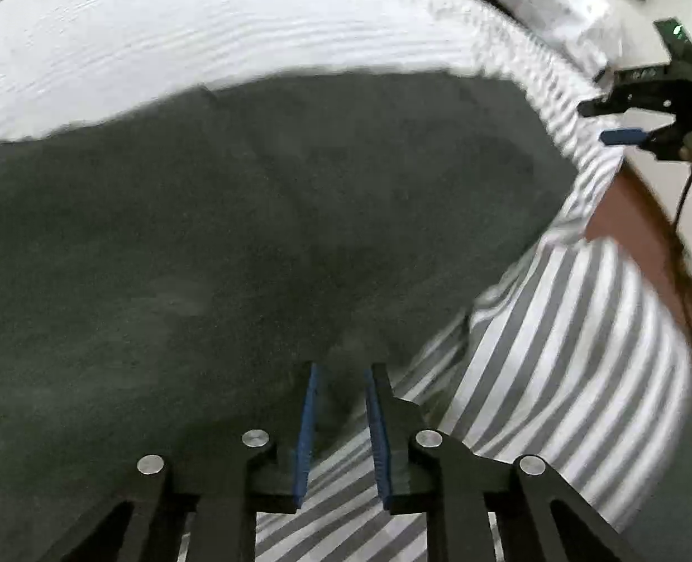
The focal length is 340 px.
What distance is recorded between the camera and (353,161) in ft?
0.670

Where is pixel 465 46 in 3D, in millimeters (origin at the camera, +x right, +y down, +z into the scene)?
(159, -309, 356)

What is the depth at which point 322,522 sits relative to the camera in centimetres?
13.7

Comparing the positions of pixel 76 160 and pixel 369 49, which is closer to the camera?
pixel 76 160

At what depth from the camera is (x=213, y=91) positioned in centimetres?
19.9

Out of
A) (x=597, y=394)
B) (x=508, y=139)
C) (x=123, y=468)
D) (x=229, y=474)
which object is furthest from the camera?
(x=508, y=139)

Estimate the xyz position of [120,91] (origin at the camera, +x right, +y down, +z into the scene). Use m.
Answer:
(-0.163, -0.139, 0.182)

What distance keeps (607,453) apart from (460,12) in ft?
2.108

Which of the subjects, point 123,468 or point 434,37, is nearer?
point 123,468

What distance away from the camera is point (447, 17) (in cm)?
40.1

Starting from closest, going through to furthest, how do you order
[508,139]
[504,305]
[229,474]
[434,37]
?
[229,474] → [504,305] → [508,139] → [434,37]

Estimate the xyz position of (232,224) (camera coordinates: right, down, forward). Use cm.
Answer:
(-5.7, -2.8, 16.5)

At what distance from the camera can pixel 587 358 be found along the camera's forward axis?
0.501 feet

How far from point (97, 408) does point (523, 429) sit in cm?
20.7

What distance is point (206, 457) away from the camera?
0.066 m

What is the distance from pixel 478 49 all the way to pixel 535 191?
0.258m

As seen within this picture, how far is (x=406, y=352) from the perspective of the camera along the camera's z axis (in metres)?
0.181

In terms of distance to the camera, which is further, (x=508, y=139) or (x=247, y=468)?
(x=508, y=139)

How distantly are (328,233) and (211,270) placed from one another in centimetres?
6.4

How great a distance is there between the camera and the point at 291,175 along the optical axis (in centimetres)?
18.7

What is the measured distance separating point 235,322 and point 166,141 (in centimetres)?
11.7

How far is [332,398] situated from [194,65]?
0.254 metres

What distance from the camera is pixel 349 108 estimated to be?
8.79 inches
